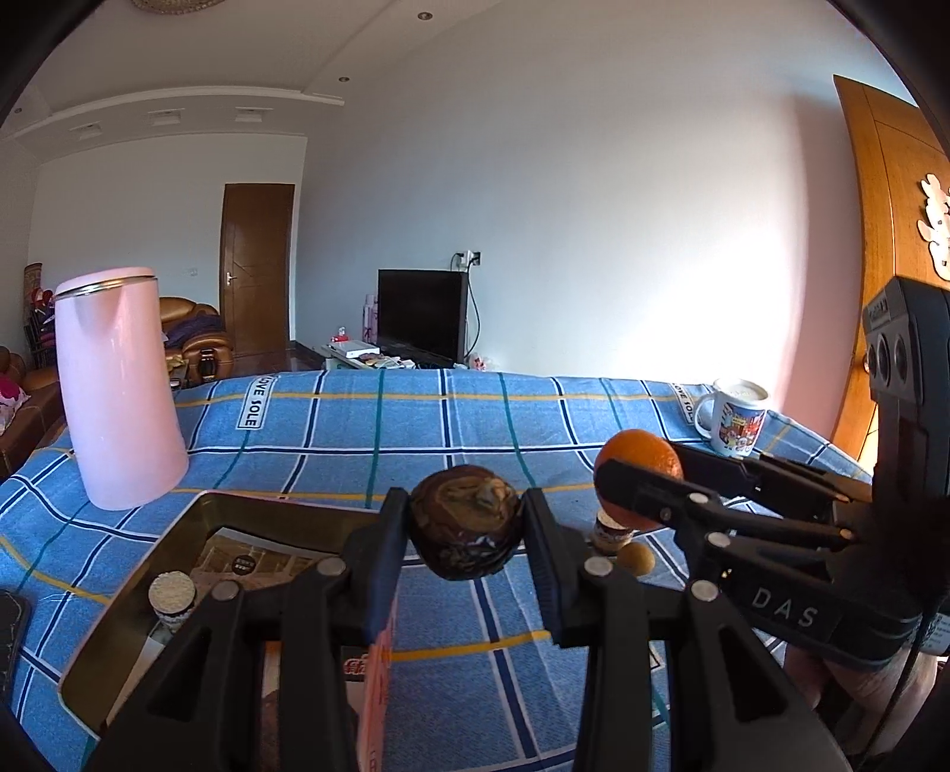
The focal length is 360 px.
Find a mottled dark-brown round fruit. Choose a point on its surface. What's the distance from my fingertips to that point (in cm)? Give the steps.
Where the fingertips would meet: at (463, 501), depth: about 13.1 cm
Mottled dark-brown round fruit: at (465, 530), depth: about 10.1 cm
Forward = object depth - fingertip depth = 10.1 - 13.1 = -3.0 cm
Right of the fingertips: about 0.0 cm
Down from the fingertips: about 0.1 cm
Total distance = sqrt(forward^2 + right^2 + down^2) = sqrt((-3.0)^2 + 0.0^2 + 0.1^2) = 3.0 cm
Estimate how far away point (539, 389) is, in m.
0.475
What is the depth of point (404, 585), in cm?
21.7
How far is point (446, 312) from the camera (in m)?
1.707
